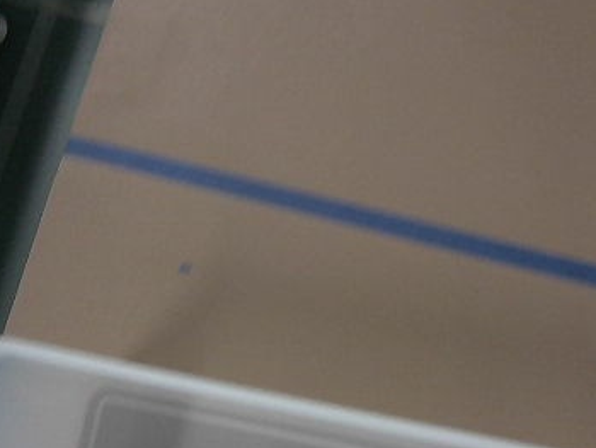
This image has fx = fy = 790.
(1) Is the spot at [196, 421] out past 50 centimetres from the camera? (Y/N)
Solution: N
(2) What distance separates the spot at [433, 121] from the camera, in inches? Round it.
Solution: It's 15 inches away.
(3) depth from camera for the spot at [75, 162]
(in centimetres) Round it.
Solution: Somewhere near 39 centimetres.
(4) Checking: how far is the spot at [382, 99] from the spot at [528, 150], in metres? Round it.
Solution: Just about 0.07 metres.
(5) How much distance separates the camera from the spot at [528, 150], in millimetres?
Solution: I'd say 372 millimetres.
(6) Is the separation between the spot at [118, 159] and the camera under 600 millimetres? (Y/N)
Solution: Y
